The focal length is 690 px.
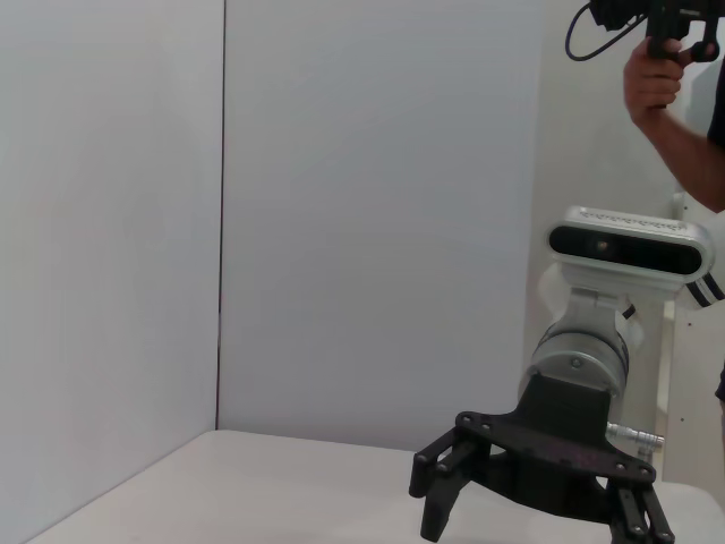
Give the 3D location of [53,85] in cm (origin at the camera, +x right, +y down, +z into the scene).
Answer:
(-24.4, -15.4, 56.4)

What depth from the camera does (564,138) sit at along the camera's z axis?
5.457 ft

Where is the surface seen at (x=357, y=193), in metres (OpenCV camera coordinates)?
(0.003, -0.101, 0.847)

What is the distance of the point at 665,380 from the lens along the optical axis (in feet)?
5.91

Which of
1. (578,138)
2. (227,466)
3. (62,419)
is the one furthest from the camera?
(578,138)

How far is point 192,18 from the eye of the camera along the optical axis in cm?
78.5

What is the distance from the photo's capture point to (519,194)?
0.81 m

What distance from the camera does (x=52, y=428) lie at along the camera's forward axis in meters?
0.59

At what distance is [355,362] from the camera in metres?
0.87

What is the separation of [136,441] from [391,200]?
1.301 feet

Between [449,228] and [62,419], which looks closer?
[62,419]

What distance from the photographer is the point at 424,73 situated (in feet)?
2.68

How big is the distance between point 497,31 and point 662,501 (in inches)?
21.26

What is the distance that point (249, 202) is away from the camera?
0.87m

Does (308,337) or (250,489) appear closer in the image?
(250,489)

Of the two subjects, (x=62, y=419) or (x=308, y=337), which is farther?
(x=308, y=337)

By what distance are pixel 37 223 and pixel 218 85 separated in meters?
0.36

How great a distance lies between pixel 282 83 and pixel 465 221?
28.0 cm

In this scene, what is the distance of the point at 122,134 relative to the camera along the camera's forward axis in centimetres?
66.3

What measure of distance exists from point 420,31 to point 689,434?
1404 mm

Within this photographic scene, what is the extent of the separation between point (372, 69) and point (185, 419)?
1.557 ft

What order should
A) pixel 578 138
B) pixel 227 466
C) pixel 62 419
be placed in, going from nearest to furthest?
pixel 62 419, pixel 227 466, pixel 578 138

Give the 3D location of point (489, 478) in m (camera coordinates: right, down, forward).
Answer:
(0.069, 0.104, 0.354)
